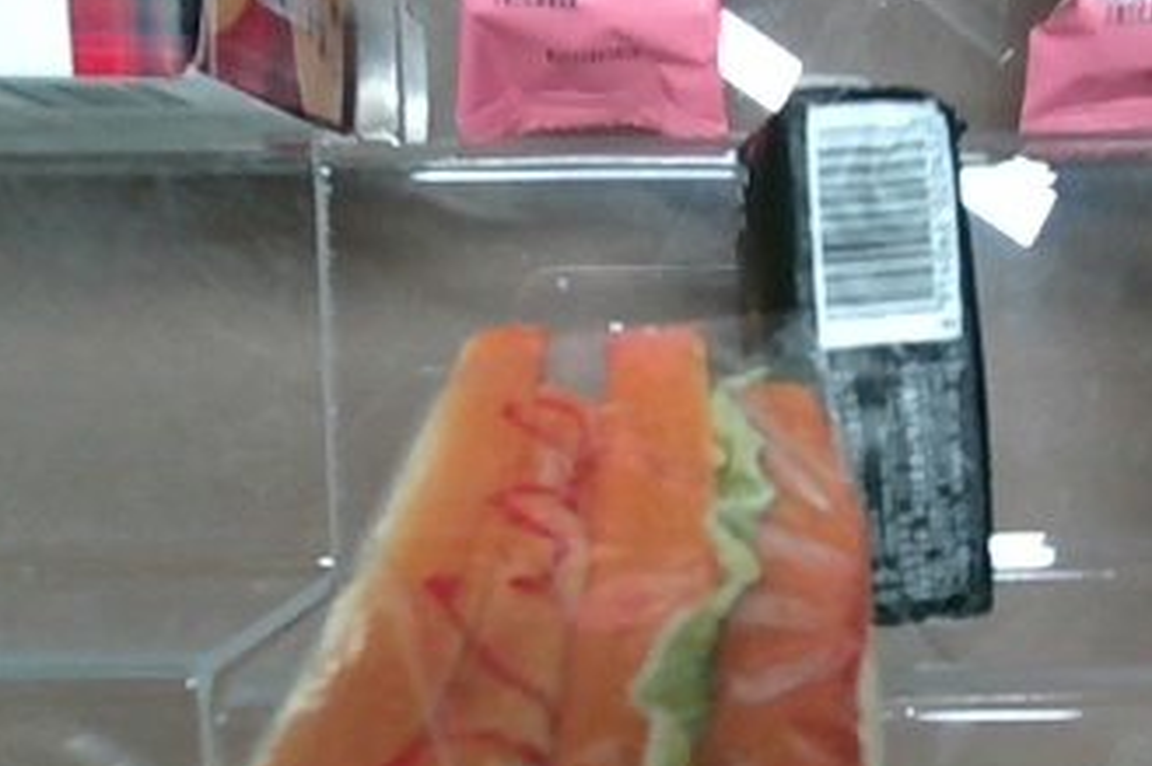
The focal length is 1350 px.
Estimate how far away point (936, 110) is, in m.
0.17
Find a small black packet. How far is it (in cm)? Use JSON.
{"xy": [856, 278], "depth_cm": 17.8}
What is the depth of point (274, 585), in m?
0.33
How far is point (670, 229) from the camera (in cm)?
31.3
